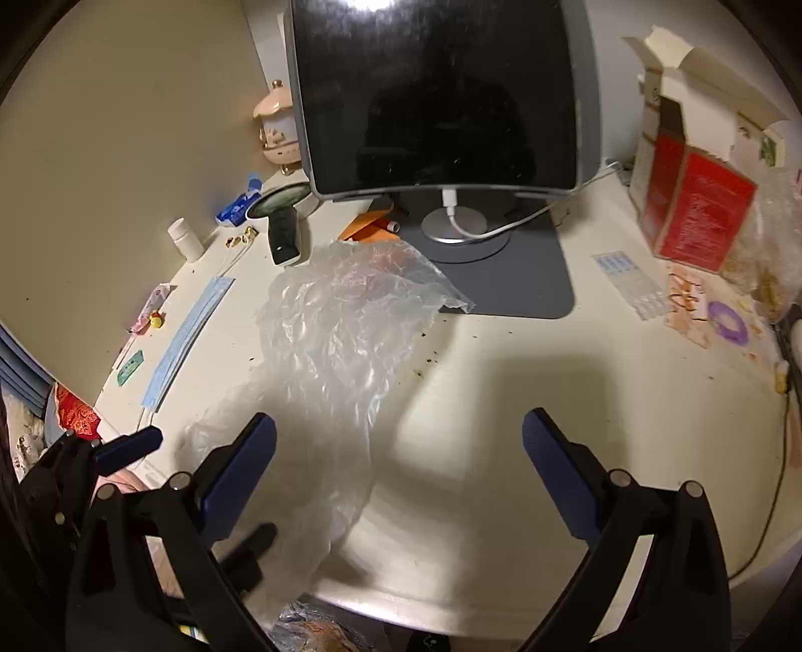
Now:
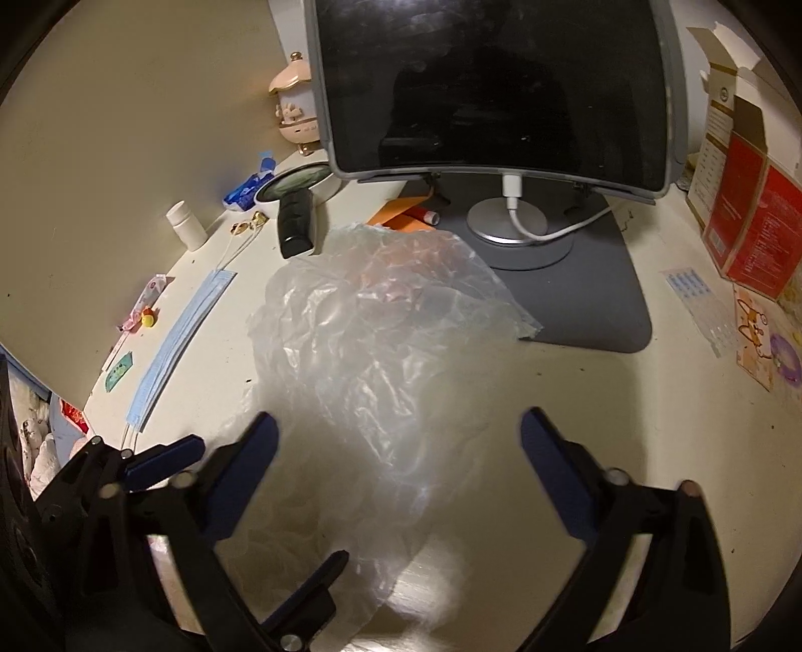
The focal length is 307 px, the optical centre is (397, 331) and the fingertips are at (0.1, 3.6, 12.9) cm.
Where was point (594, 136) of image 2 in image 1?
[513, 152]
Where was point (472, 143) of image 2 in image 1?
[418, 168]
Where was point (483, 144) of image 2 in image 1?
[426, 167]
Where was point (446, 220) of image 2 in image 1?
[405, 228]
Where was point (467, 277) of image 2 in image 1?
[415, 271]
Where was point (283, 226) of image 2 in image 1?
[274, 238]
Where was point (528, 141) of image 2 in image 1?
[459, 162]
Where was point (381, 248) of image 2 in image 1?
[351, 255]
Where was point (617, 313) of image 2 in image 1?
[544, 290]
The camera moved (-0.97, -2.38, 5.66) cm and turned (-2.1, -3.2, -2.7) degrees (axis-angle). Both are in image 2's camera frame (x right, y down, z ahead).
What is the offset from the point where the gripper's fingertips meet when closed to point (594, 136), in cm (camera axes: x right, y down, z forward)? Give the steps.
Same point in image 1: (513, 152)
Lens distortion: too large to triangulate
Depth ~ 11.8 cm
Right of the camera ~ 11.0 cm
Down from the camera ~ -10.8 cm
From the fingertips = (right, down, depth) - fingertips = (11.0, -10.8, 11.8) - (0.1, 3.6, 12.9) = (10.9, -14.4, -1.1) cm
Would the fingertips close on that exact spot? no
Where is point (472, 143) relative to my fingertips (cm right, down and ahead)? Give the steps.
Same point in image 1: (418, 168)
Lens distortion: too large to triangulate
Depth ~ 14.6 cm
Right of the camera ~ 4.2 cm
Down from the camera ~ -10.6 cm
From the fingertips = (right, down, depth) - fingertips = (4.2, -10.6, 14.6) - (0.1, 3.6, 12.9) = (4.1, -14.2, 1.7) cm
Would the fingertips close on that exact spot? no
